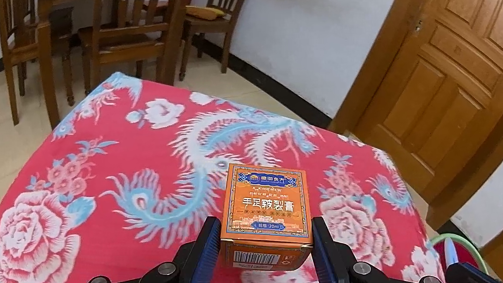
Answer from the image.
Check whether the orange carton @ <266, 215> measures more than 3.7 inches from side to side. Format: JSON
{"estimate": false}

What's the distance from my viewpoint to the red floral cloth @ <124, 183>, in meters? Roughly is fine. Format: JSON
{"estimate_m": 0.22}

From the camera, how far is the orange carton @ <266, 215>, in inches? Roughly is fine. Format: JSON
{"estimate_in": 4}

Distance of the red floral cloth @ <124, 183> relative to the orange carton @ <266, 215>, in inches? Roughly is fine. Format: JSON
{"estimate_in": 7}

